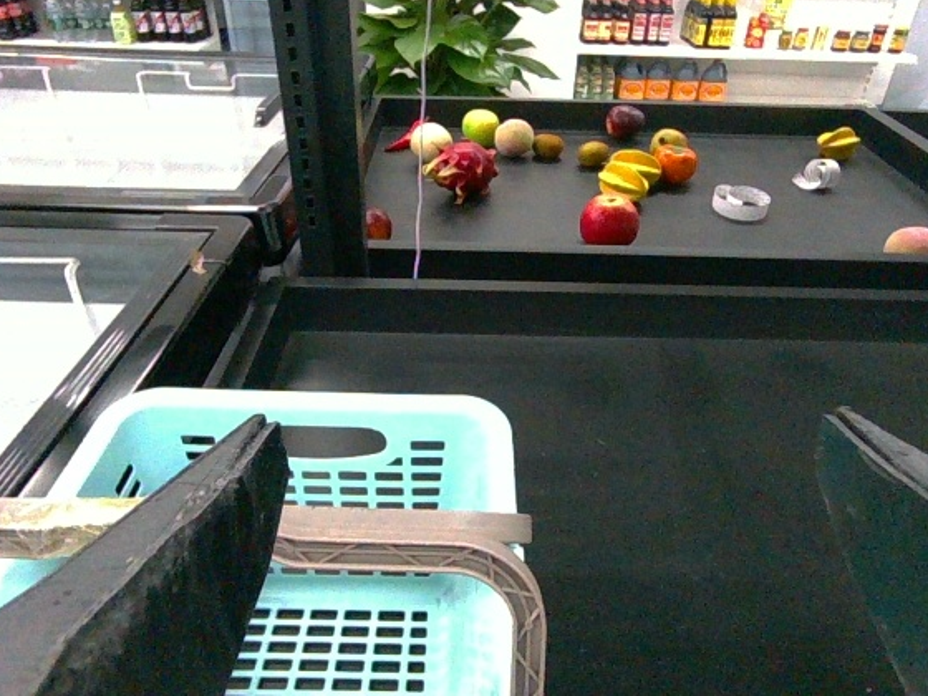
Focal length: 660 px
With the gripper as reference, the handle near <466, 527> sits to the left.
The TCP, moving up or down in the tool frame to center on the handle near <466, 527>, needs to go 13.6 cm down.
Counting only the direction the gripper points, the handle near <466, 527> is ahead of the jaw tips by 10.5 cm.
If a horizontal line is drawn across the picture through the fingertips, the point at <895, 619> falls below it.
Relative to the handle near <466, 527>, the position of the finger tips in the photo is higher.
